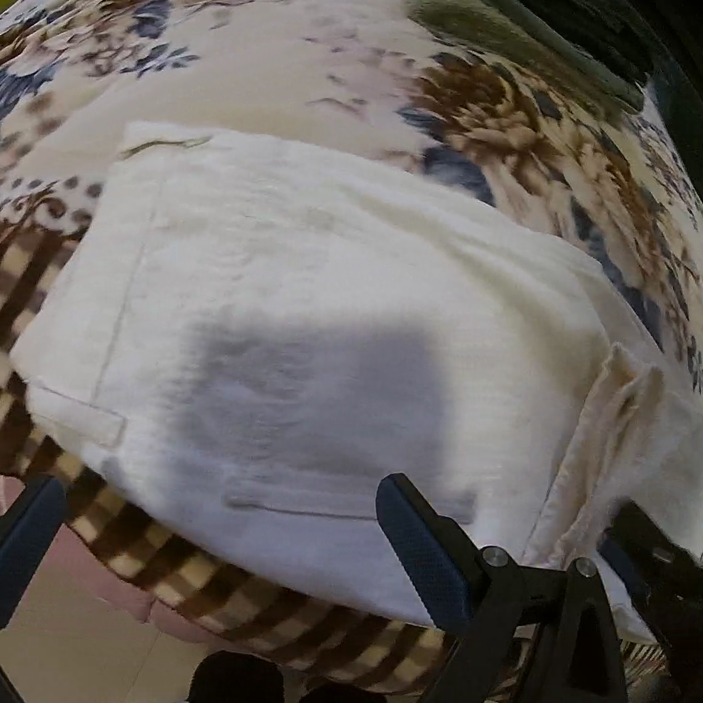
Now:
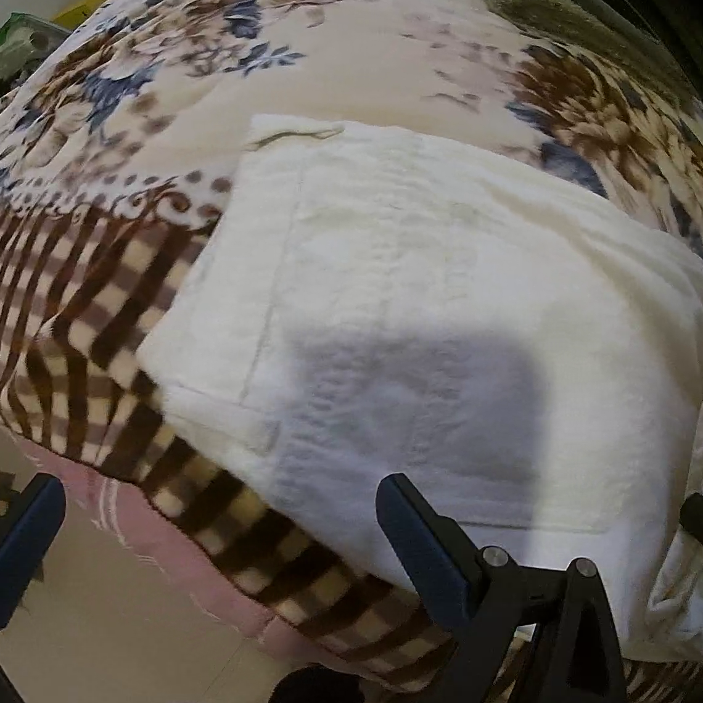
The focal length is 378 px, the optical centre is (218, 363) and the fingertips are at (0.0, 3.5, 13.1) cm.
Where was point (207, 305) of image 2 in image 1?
[67, 310]
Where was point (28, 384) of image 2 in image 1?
out of view
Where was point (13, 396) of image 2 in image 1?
out of view
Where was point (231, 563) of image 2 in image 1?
[105, 550]
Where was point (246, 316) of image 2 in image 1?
[100, 321]
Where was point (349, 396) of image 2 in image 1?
[188, 396]
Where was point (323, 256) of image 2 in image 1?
[174, 263]
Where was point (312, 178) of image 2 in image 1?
[172, 187]
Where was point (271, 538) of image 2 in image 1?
[138, 526]
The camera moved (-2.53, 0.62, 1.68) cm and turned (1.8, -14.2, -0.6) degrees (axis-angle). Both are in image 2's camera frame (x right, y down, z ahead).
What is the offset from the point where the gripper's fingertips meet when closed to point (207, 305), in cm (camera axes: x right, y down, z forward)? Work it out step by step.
Match in image 1: (67, 310)
Lens distortion: too large to triangulate
Depth ≈ 18.0 cm
Right of the camera = (x - centre x) × depth / focal length = (207 - 218) × 18.0 / 378 = -0.5 cm
Down from the camera = (y - centre y) × depth / focal length = (305 - 363) × 18.0 / 378 = -2.8 cm
Offset = (right, down, depth) - fingertips = (-0.5, -2.8, 18.0) - (0.0, 3.5, 13.1) = (-0.5, -6.3, 4.9) cm
Between the fingers? no
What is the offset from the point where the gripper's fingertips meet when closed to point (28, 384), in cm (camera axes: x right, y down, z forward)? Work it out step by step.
Match in image 1: out of view, so can't triangulate
Depth ≈ 25.1 cm
Right of the camera ≈ -13.9 cm
Down from the camera ≈ 1.5 cm
Offset = (right, down, depth) - fingertips = (-13.9, 1.5, 25.1) - (0.0, 3.5, 13.1) = (-13.9, -2.0, 12.0) cm
Between the fingers? no
